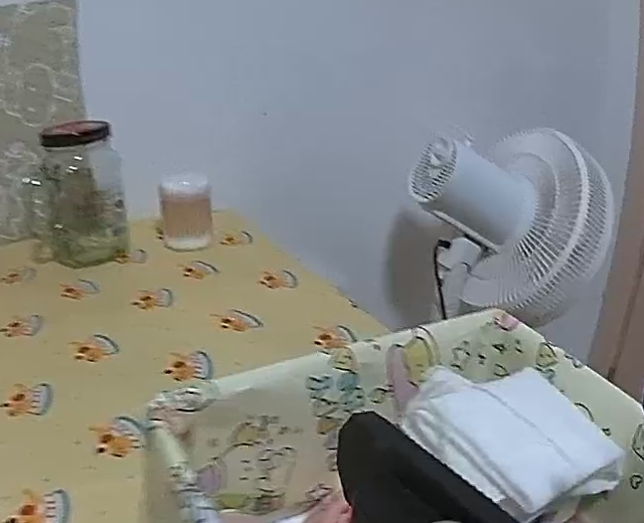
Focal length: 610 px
The surface at (118, 201) sits 0.59m from the camera.
The surface at (101, 281) sits 0.56m from the camera.
The surface at (263, 248) sits 0.64m from the camera.
The surface at (367, 246) sits 0.93m from the camera.
The surface at (262, 58) sits 0.74m from the camera.
The surface at (439, 214) sits 0.78m from the camera.
